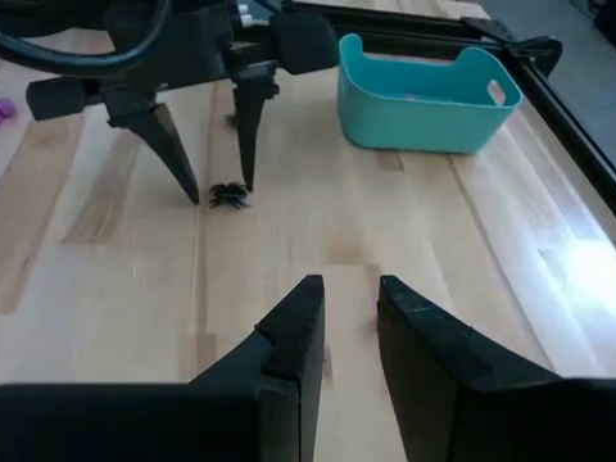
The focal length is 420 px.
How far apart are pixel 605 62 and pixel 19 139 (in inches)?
129.87

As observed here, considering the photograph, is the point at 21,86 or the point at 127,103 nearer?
the point at 127,103

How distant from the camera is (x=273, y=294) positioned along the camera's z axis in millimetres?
262

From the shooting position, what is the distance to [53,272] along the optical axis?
0.827ft

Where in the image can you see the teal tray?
[425, 93]

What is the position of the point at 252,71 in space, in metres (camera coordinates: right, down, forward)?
(-0.035, -0.100, 0.260)

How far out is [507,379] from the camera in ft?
0.192

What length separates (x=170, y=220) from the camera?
289 mm

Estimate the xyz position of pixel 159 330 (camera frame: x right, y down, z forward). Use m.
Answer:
(-0.084, 0.056, 0.238)

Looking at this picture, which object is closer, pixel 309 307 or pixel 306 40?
pixel 309 307

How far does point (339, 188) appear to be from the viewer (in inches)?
13.01

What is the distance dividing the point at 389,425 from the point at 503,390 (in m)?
0.188

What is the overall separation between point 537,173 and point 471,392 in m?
0.379

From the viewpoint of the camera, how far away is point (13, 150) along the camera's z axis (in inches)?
12.24

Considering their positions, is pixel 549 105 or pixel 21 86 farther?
pixel 549 105

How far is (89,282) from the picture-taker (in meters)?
0.251

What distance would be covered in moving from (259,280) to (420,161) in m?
0.189

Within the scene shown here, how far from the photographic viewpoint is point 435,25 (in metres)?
0.519
